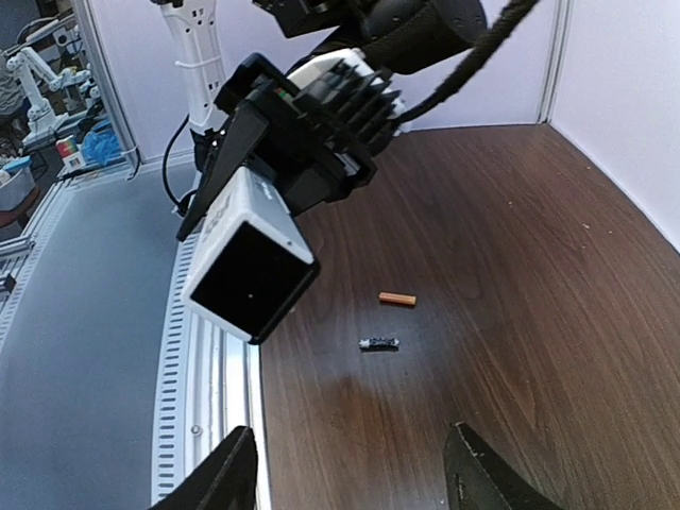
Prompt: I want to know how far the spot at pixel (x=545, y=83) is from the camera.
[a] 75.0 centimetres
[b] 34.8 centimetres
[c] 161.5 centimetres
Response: a

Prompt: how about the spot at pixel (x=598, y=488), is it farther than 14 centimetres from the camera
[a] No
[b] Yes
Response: b

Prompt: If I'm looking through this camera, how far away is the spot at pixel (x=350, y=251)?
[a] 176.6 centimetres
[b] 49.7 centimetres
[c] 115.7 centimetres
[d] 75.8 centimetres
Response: b

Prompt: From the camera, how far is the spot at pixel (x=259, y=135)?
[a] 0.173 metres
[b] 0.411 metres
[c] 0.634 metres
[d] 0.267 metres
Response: a

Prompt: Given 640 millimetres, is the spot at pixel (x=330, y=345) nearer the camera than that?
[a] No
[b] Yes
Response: b

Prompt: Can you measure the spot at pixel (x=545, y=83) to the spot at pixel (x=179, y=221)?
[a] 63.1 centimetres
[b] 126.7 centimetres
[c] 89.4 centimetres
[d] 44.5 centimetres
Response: c

